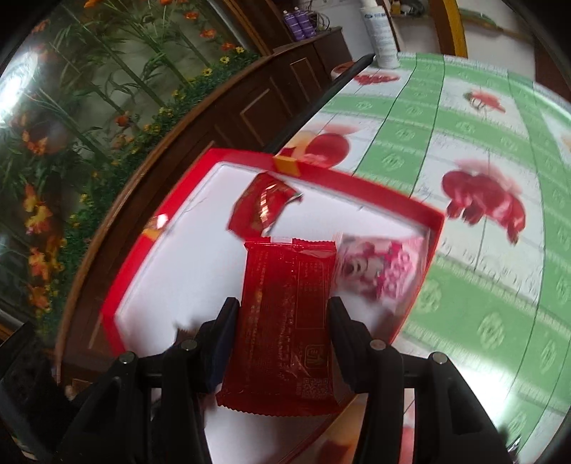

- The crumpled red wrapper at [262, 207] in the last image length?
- 6.1 centimeters
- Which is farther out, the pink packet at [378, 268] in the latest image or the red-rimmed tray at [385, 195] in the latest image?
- the red-rimmed tray
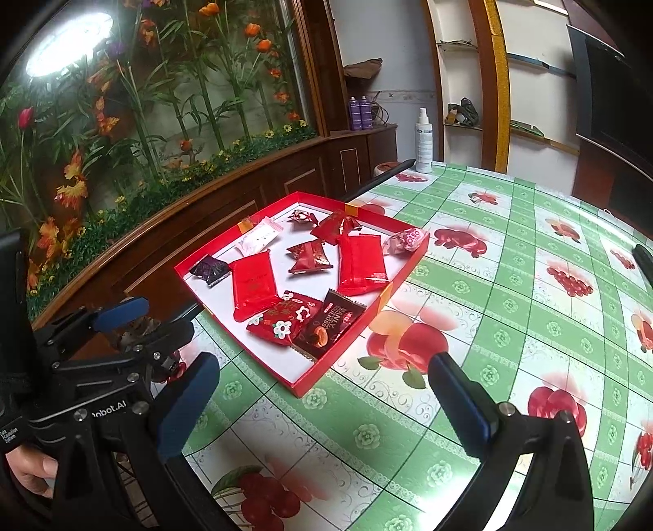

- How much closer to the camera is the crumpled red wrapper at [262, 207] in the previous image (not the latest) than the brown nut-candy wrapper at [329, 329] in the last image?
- 6.8 centimeters
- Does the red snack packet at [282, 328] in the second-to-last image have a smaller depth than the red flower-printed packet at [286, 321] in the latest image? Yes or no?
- yes
